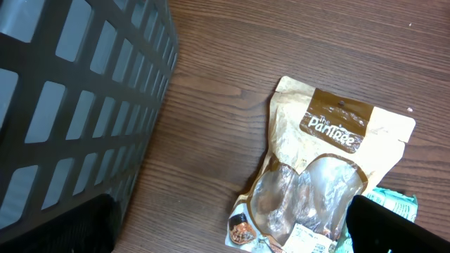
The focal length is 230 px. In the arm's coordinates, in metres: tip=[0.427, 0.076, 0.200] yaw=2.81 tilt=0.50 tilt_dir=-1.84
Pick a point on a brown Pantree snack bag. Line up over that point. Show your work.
Brown Pantree snack bag: pixel (338, 138)
Spot straight below the gripper: (229, 160)
Gap right in the image ≈ 0.125 m
Gap up in the image ≈ 0.030 m
Image right, in the arm's axes = (cos(yaw), sin(yaw)) = (cos(2.81), sin(2.81)) = (-0.946, 0.326)
Image up, in the arm's axes = (-sin(yaw), cos(yaw)) = (-0.326, -0.946)
Move = gap right × image right + gap up × image up = 0.125 × (-0.946, 0.326) + 0.030 × (-0.326, -0.946) = (-0.128, 0.012) m
New position = tip + move = (0.427, 0.076) + (-0.128, 0.012) = (0.299, 0.088) m
Distance to move = √((-0.128)² + 0.012²) = 0.129 m
Lined up before moving (within 0.02 m)? 0.129 ≥ 0.02, so no
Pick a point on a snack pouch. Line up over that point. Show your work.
Snack pouch: pixel (402, 204)
Spot straight below the gripper: (229, 160)
Gap right in the image ≈ 0.201 m
Gap up in the image ≈ -0.046 m
Image right, in the arm's axes = (cos(yaw), sin(yaw)) = (cos(2.81), sin(2.81)) = (-0.946, 0.326)
Image up, in the arm's axes = (-sin(yaw), cos(yaw)) = (-0.326, -0.946)
Move = gap right × image right + gap up × image up = 0.201 × (-0.946, 0.326) + (-0.046) × (-0.326, -0.946) = (-0.175, 0.109) m
New position = tip + move = (0.427, 0.076) + (-0.175, 0.109) = (0.252, 0.185) m
Distance to move = √((-0.175)² + 0.109²) = 0.206 m
Lined up before moving (within 0.02 m)? 0.206 ≥ 0.02, so no
